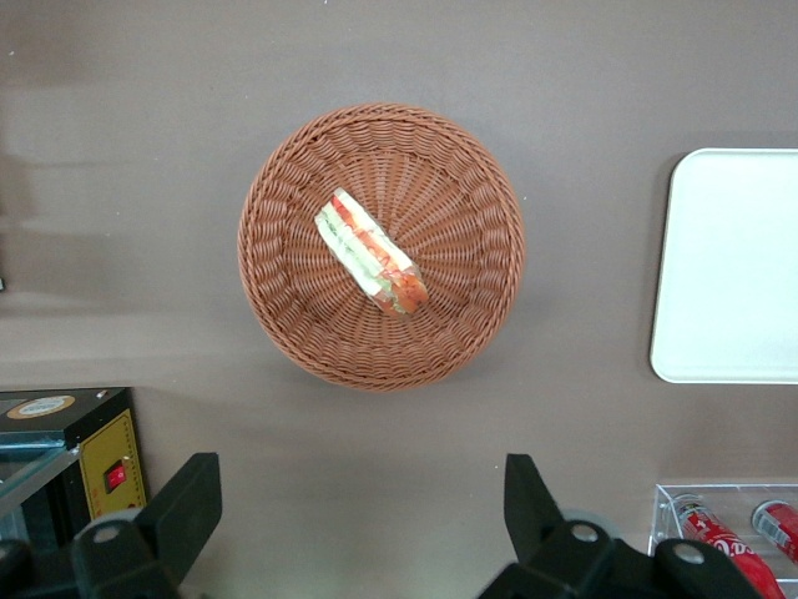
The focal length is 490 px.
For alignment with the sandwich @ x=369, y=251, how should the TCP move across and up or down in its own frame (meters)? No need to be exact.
0.02 meters left and 0.05 meters up
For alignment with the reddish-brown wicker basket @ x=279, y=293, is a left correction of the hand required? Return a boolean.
True
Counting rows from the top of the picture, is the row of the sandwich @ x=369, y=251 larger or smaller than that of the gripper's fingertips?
Smaller
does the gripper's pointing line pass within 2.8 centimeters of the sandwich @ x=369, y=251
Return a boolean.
False
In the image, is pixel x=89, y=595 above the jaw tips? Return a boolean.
False
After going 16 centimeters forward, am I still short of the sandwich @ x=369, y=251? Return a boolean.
True
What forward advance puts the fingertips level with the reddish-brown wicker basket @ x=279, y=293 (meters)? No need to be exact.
0.37 meters
